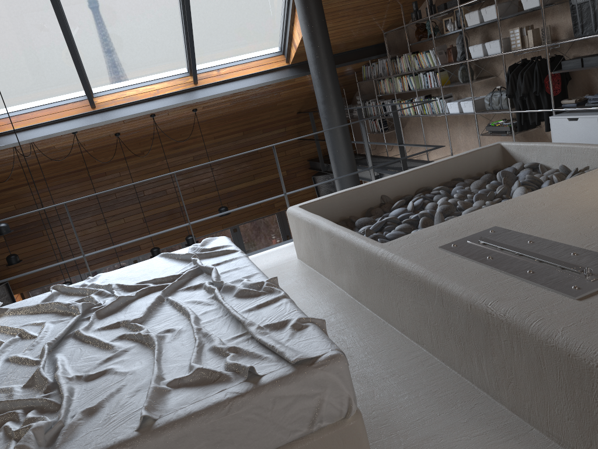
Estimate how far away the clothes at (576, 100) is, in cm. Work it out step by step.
Endpoints: (561, 101), (592, 95)
Physical size ≈ 28.5 cm
Size in pixels = √((592 − 561)² + (101 − 95)²) = 32 px
Focal length ≈ 520 px
Distance = focal length × physical size ÷ size in pixels = 520 × 28.5 ÷ 32 = 463.1 cm
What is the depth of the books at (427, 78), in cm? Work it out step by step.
Endpoints: (426, 72), (426, 88)
Physical size ≈ 21.8 cm
Size in pixels = 88 − 72 = 16 px
Distance = focal length × physical size ÷ size in pixels = 520 × 21.8 ÷ 16 = 708.5 cm
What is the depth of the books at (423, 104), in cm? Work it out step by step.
Endpoints: (426, 97), (420, 114)
Physical size ≈ 24.5 cm
Size in pixels = √((426 − 420)² + (114 − 97)²) = 18 px
Distance = focal length × physical size ÷ size in pixels = 520 × 24.5 ÷ 18 = 707.8 cm
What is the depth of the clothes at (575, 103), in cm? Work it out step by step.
Endpoints: (561, 103), (586, 102)
Physical size ≈ 22.8 cm
Size in pixels = √((586 − 561)² + (103 − 102)²) = 25 px
Distance = focal length × physical size ÷ size in pixels = 520 × 22.8 ÷ 25 = 474.2 cm
